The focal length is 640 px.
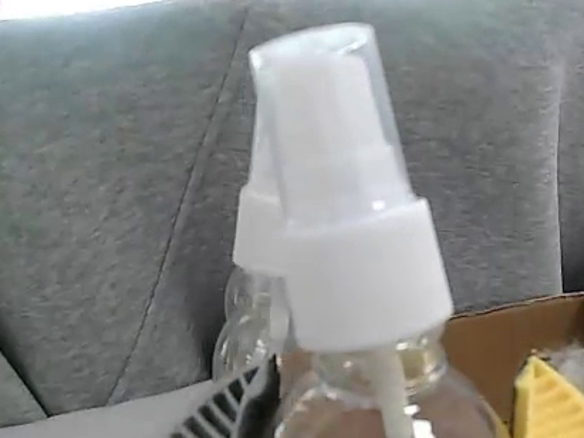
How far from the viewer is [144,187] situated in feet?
1.014

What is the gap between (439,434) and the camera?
0.097 metres

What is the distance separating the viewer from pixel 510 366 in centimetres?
25.9

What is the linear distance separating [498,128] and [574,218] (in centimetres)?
8.7

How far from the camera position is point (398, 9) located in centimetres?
29.9

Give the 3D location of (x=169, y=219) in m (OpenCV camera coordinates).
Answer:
(-0.059, 0.000, 0.318)

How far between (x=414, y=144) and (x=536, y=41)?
0.077m

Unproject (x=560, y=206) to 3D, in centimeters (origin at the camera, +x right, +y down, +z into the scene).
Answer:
(15.6, -0.7, 36.3)

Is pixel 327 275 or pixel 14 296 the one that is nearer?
pixel 327 275

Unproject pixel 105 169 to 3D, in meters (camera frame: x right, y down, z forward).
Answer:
(-0.085, -0.022, 0.304)

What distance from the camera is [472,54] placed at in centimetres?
31.3

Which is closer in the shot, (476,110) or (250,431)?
(250,431)

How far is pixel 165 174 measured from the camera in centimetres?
30.9

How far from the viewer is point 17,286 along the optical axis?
1.048 ft

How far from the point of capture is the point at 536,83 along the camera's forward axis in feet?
1.055

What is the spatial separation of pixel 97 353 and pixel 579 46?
0.950ft

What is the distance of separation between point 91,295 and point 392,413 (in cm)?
25.5

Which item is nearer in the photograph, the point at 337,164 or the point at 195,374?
the point at 337,164

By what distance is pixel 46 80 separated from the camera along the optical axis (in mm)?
290

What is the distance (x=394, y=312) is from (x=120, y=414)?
0.259 meters

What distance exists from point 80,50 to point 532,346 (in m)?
0.229
